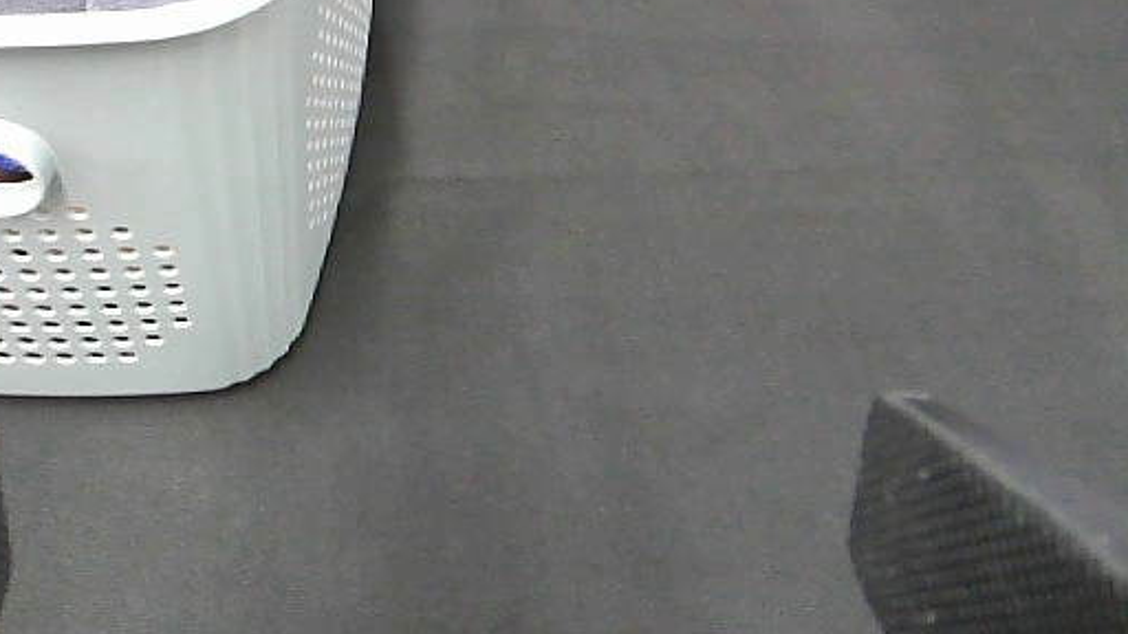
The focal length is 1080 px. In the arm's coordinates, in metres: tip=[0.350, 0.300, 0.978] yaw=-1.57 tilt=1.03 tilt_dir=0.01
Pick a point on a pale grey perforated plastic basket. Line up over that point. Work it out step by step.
Pale grey perforated plastic basket: pixel (117, 181)
Going straight down, the gripper lands: below the picture
Offset right in the picture ≈ -0.080 m
Offset up in the picture ≈ 0.135 m
Picture right, in the arm's axes = (cos(yaw), sin(yaw)) = (cos(-1.57), sin(-1.57)) = (0.001, -1.000)
Picture up, in the arm's axes = (-sin(yaw), cos(yaw)) = (1.000, 0.001)
Move = offset right · picture right + offset up · picture up = -0.080 · (0.001, -1.000) + 0.135 · (1.000, 0.001) = (0.135, 0.080) m
Goal = tip + move = (0.350, 0.300) + (0.135, 0.080) = (0.485, 0.380) m
Distance to move = √(0.135² + 0.080²) = 0.157 m
Lined up before the move (within 0.02 m)? 0.157 ≥ 0.02, so no
